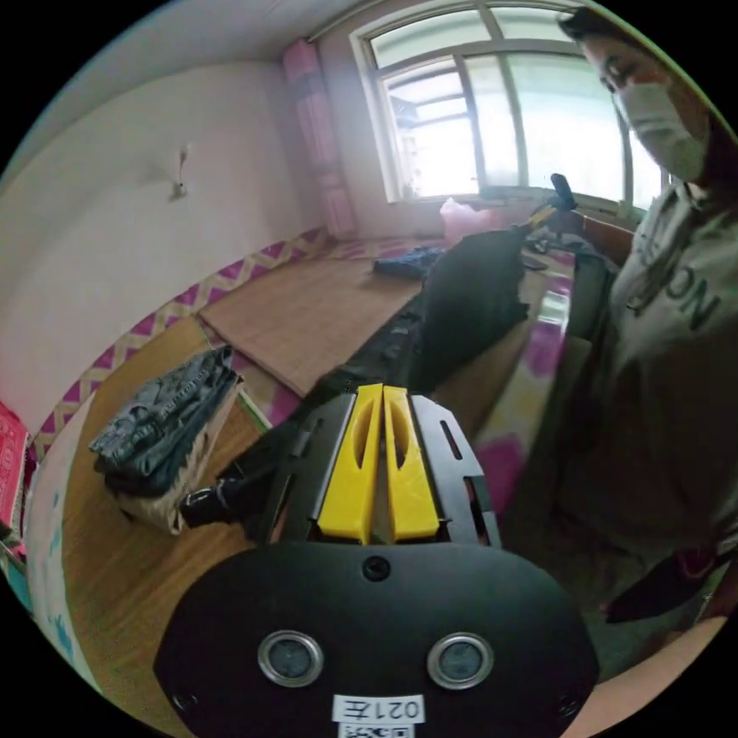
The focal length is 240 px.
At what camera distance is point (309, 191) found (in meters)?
1.79

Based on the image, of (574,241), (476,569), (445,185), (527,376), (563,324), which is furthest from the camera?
(445,185)

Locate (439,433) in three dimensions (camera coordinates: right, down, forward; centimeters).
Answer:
(2.7, 2.5, 8.8)

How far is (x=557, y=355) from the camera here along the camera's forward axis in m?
0.43

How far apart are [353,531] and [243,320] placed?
1.10 metres

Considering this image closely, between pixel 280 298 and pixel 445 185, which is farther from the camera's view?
pixel 445 185

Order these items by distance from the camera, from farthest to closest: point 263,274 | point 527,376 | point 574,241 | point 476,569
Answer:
point 263,274
point 574,241
point 527,376
point 476,569

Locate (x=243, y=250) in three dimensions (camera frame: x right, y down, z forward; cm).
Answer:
(-98.2, -92.0, 163.1)

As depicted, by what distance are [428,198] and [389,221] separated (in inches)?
14.26

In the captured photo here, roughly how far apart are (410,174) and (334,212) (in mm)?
684

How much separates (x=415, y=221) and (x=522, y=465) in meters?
1.75

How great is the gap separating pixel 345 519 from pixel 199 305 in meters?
1.98

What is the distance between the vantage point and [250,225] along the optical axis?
159.1cm

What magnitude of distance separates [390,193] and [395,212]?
0.518ft

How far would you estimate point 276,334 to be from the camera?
75.6cm

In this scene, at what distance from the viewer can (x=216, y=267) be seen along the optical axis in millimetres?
1529

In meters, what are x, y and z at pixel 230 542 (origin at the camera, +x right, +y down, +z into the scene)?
(-0.205, 0.245, 0.262)

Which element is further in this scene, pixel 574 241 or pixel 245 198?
pixel 245 198

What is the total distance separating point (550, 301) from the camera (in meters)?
0.59

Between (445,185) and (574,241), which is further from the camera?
(445,185)

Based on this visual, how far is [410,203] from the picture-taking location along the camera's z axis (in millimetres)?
1497

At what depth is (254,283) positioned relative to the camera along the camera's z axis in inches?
61.00

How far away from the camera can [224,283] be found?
1.60m
